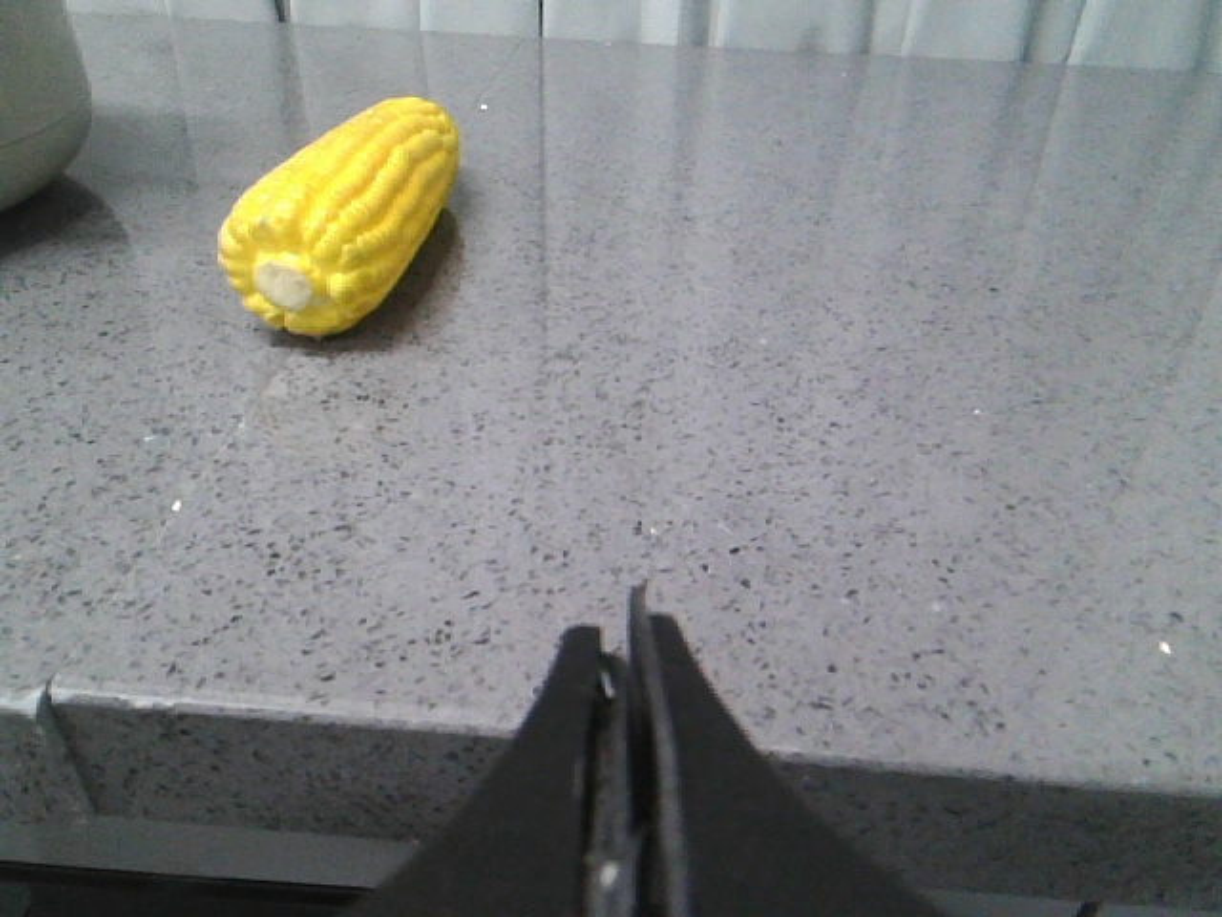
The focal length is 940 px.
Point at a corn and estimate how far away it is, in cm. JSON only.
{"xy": [342, 190], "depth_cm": 28.8}
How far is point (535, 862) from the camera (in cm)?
6.8
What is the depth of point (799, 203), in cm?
42.4
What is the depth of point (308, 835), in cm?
19.6
